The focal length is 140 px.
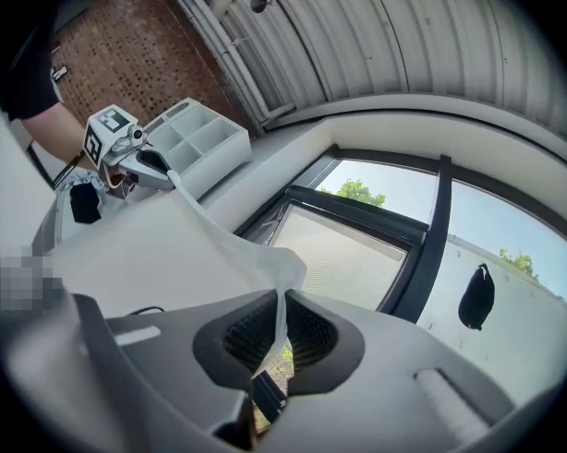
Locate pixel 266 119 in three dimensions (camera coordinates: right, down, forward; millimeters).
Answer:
(-207, -1276, 1413)

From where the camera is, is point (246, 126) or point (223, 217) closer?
point (223, 217)

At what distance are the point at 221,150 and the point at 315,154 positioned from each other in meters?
0.740

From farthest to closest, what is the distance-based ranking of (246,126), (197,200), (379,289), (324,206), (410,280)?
(246,126) → (197,200) → (324,206) → (379,289) → (410,280)

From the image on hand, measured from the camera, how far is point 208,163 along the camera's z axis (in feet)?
2.480

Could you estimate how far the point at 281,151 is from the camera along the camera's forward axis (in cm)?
87.5

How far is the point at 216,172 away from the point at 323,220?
0.777m

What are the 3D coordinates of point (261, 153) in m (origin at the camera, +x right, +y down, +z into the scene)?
(-0.177, -0.589, 1.045)

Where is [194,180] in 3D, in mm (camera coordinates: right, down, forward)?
(-554, -283, 760)

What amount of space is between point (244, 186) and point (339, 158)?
0.914 metres

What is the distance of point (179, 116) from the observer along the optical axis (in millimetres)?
842

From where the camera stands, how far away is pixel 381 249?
1.838 ft

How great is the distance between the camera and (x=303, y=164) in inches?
41.04

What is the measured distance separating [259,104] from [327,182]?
1.191 m

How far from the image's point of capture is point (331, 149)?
113.7cm

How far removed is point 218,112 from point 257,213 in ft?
5.002

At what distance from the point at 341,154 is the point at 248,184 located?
0.905 meters

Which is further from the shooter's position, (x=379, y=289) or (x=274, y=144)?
(x=274, y=144)

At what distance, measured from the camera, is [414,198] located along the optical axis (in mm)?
617

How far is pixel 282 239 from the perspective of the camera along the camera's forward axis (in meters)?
0.980

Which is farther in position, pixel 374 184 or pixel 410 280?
pixel 374 184

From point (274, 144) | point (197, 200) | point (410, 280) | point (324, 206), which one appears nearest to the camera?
point (410, 280)

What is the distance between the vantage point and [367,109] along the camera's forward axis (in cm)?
77.7
